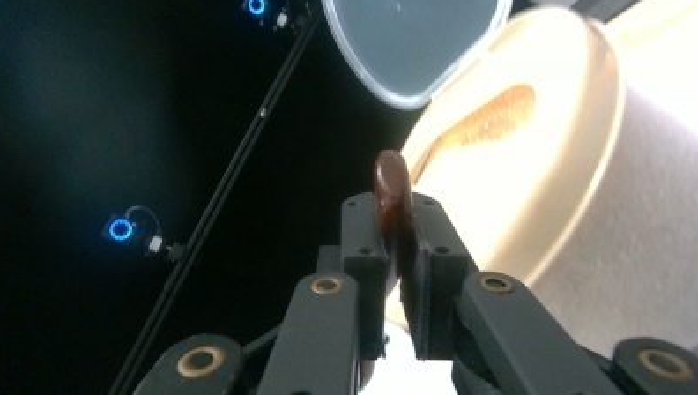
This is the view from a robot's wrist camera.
In terms of distance from the camera, does the container at (547, 187) exceed point (466, 371)? Write "None" for anything that's not in the picture. yes
How far from the camera would you say point (580, 369) is? Round it. approximately 5 cm
Estimate how far point (0, 316) lies from point (208, 297) in the physical scene. Round it. approximately 50 cm
